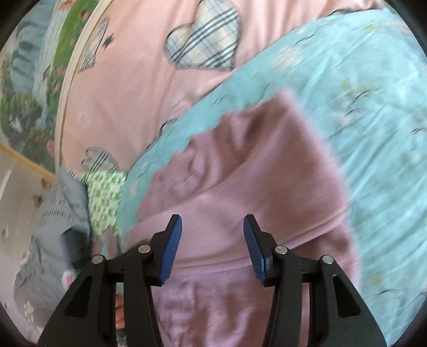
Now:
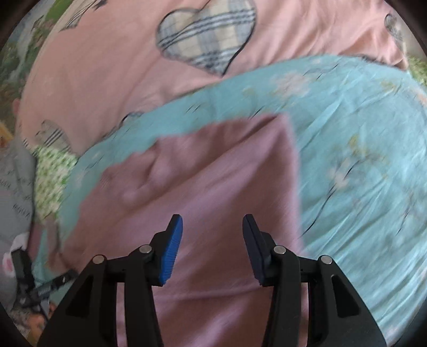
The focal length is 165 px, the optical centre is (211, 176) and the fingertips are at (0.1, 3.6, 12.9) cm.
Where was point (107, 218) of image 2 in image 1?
[164, 210]
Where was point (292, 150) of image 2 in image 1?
[300, 111]
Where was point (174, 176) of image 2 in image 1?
[214, 163]
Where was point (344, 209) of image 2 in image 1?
[354, 140]
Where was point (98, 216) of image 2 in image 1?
[155, 212]
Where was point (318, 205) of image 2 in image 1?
[331, 142]
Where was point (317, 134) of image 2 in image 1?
[315, 89]
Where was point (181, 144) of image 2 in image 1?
[214, 135]
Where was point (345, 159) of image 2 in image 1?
[342, 101]
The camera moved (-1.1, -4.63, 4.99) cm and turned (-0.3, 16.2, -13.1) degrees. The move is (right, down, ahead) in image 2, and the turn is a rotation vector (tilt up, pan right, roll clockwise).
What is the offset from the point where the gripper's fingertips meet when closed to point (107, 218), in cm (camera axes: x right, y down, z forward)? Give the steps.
Match in image 1: (164, 210)
Lens distortion: too large to triangulate
Depth by eye ≈ 24.8 cm
Right of the camera ≈ -19.0 cm
Down from the camera ≈ 7.5 cm
From the fingertips = (right, down, depth) - fingertips = (-19.0, 7.5, 24.8) - (0.1, 3.6, 12.9) = (-19.1, 3.9, 11.9) cm
Would closing now pinch that exact spot? no
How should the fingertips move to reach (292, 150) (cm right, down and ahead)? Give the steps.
Match in image 1: (300, 111)
Lens distortion: too large to triangulate
Depth by eye ≈ 17.5 cm
Right of the camera ≈ 9.5 cm
Down from the camera ≈ -3.1 cm
From the fingertips = (right, down, depth) - fingertips = (9.5, -3.1, 17.5) - (0.1, 3.6, 12.9) = (9.4, -6.7, 4.6) cm
Would closing now pinch that exact spot? no
